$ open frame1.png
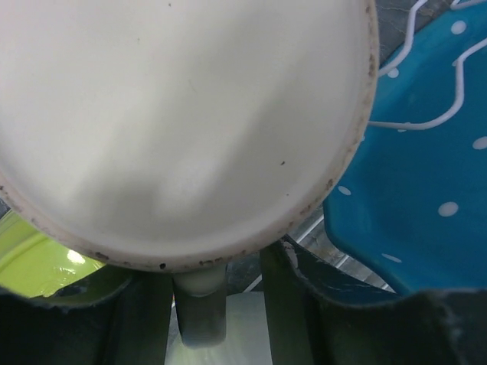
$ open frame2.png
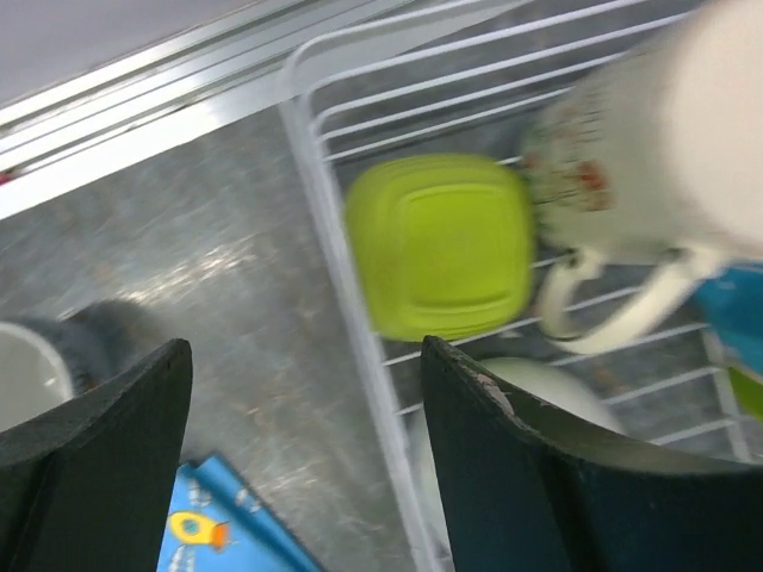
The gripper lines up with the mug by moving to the right.
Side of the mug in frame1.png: left.
